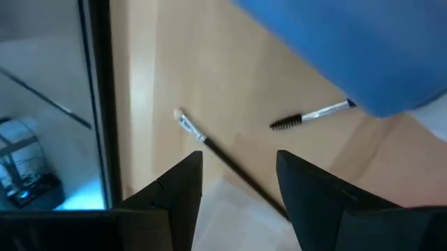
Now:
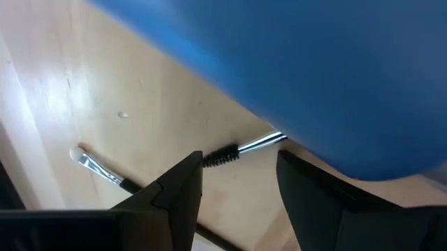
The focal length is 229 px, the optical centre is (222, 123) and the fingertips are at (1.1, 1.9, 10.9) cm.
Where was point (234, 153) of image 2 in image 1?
[297, 120]
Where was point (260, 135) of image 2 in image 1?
[324, 106]
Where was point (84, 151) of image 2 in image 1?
[183, 113]
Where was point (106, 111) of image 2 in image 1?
[207, 84]
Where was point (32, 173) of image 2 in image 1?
[137, 128]
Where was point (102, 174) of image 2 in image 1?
[192, 133]
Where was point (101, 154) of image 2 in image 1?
[194, 117]
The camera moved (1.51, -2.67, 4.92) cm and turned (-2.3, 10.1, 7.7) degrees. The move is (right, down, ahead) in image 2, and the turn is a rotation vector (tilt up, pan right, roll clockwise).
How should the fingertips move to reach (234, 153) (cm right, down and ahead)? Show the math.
Match in image 1: (297, 120)
Lens distortion: small
Without the rotation = (297, 120) rotated by (2.3, -10.1, -7.7) degrees = (253, 104)
Disparity in y = 104 - 153 = -49 px
Pixels from centre = 104 - 123 = -19 px
Depth = (focal length · move down - pixels from centre · move ahead) / disparity = (229 · (-2.67) - (-19) · 4.92) / (-49) = (-611.43 - (-93.48)) / (-49) = -517.95 / (-49) = 10.6 cm
Right of the camera = (x - centre x) · depth / focal length = (234 - 222) · 10.6 / 229 = 0.6 cm
Down from the camera = (y - centre y) · depth / focal length = (153 - 123) · 10.6 / 229 = 1.4 cm
From the fingertips = (right, down, depth) - fingertips = (0.6, 1.4, 10.6) - (1.1, 1.9, 10.9) = (-0.5, -0.5, -0.3) cm
Between the fingers? yes
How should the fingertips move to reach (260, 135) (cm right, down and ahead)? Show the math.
Match in image 1: (324, 106)
Lens distortion: small
Without the rotation = (324, 106) rotated by (2.3, -10.1, -7.7) degrees = (276, 88)
Disparity in y = 88 - 135 = -47 px
Pixels from centre = 88 - 123 = -35 px
Depth = (focal length · move down - pixels from centre · move ahead) / disparity = (229 · (-2.67) - (-35) · 4.92) / (-47) = (-611.43 - (-172.2)) / (-47) = -439.23 / (-47) = 9.3 cm
Right of the camera = (x - centre x) · depth / focal length = (260 - 222) · 9.3 / 229 = 1.5 cm
Down from the camera = (y - centre y) · depth / focal length = (135 - 123) · 9.3 / 229 = 0.5 cm
From the fingertips = (right, down, depth) - fingertips = (1.5, 0.5, 9.3) - (1.1, 1.9, 10.9) = (0.4, -1.4, -1.6) cm
Between the fingers? no
